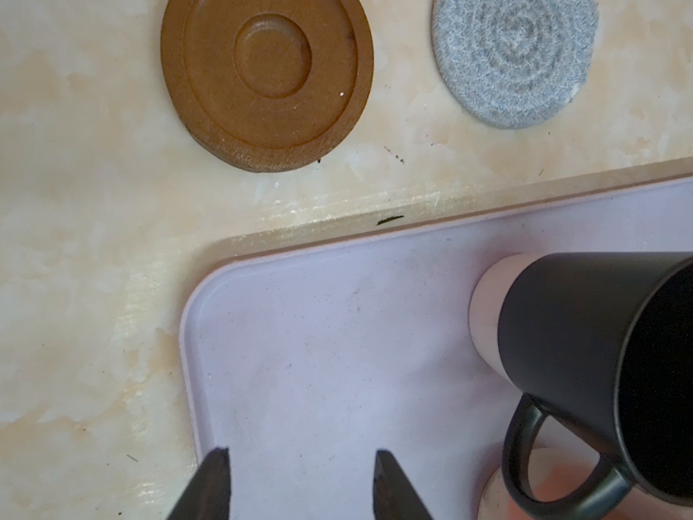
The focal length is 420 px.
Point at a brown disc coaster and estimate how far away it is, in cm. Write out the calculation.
Position in the image: (265, 24)
Opposite edges: (168, 90), (365, 16)
Size in pixels = sqrt((365 - 168)^2 + (90 - 16)^2) = 210 px
True size: about 10.8 cm
Depth = focal length * true size / size in pixels = 420 * 10.8 / 210 = 21.6 cm
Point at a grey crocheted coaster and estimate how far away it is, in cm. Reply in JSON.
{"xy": [517, 11], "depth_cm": 24.6}
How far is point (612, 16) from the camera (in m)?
0.267
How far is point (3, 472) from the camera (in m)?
0.205
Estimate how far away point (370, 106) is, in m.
0.237
